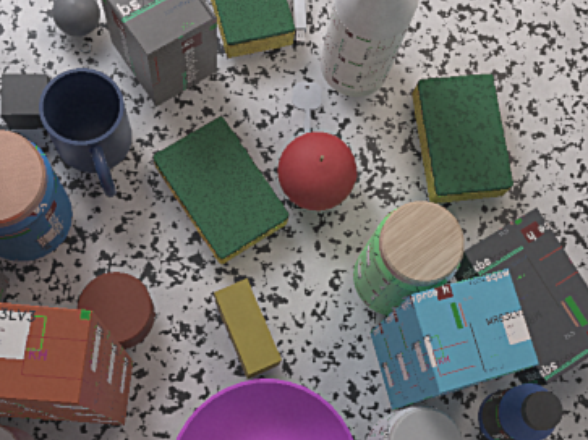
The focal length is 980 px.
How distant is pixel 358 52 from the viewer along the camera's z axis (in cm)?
82.7

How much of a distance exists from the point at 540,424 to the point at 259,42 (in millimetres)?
422

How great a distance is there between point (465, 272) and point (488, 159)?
110 millimetres

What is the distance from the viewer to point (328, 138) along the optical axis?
0.850 m

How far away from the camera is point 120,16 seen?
80.1 centimetres

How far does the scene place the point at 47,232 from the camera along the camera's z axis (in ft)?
2.662

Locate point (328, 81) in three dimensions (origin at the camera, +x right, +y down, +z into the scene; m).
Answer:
(0.032, -0.131, 0.921)

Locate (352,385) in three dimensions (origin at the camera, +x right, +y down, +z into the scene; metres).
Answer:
(0.051, 0.145, 0.857)

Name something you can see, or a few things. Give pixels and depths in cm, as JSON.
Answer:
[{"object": "sponge", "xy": [462, 138], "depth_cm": 88.5}, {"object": "mug", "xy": [88, 117], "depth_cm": 89.6}, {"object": "cube", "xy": [21, 101], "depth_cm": 86.0}, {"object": "block", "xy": [247, 329], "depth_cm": 81.7}]

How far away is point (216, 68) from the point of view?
0.910 m

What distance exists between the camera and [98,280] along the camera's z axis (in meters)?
0.820

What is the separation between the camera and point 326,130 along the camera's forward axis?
2.996 ft

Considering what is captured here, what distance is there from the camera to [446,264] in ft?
2.411

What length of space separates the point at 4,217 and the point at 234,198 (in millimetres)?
201
